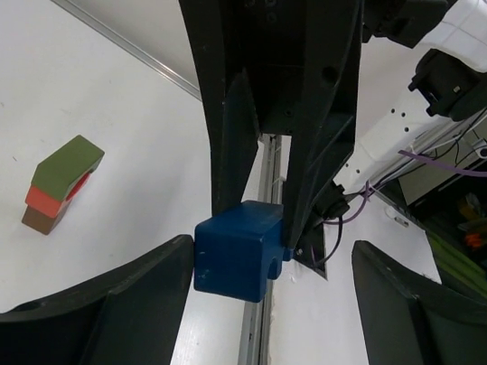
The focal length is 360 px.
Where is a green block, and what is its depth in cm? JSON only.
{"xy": [57, 174], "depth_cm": 31.3}
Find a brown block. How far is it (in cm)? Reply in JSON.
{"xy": [33, 218], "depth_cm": 37.3}
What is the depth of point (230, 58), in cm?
16.7
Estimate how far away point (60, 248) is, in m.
0.395
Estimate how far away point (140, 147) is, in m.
0.562
